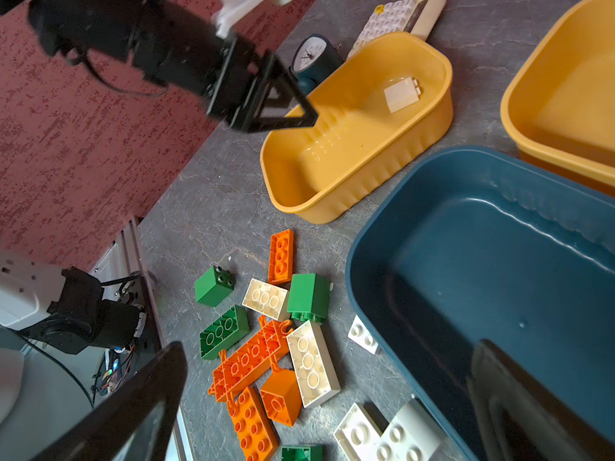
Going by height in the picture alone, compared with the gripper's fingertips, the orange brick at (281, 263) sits higher.
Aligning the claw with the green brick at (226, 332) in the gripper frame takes 0.124 metres to the left and 0.217 metres down.
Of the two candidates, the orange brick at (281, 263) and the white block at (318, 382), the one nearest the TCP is the white block.
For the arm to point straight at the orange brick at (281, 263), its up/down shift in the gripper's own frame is 0.150 metres down.
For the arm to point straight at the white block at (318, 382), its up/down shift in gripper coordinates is 0.175 metres down.
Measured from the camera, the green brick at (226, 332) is 0.364 metres away.
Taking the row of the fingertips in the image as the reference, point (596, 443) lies below it.
